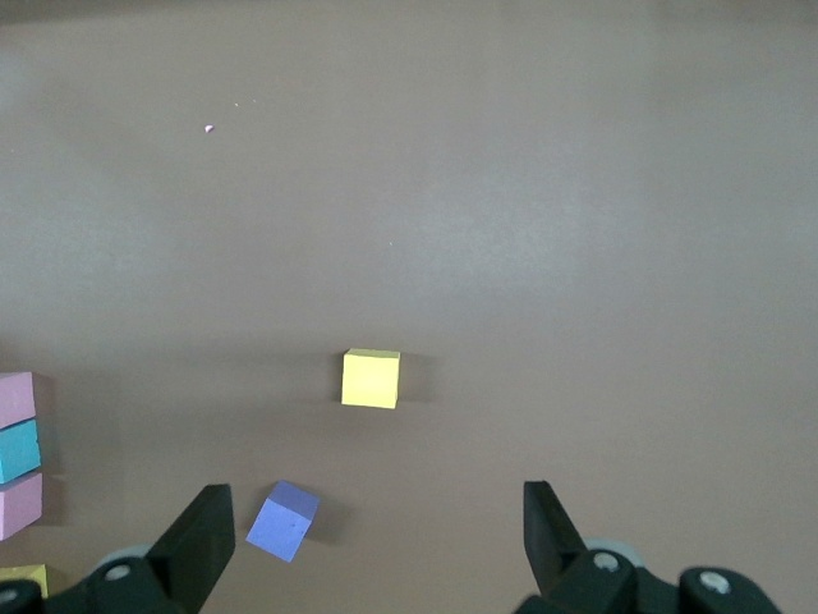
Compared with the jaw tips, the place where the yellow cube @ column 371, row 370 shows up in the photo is higher.
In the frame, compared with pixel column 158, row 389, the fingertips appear lower.
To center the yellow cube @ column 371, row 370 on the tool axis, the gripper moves 3.3 centimetres to the left and 5.9 centimetres down.
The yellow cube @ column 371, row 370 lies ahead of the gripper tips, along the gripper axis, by 40.8 centimetres.
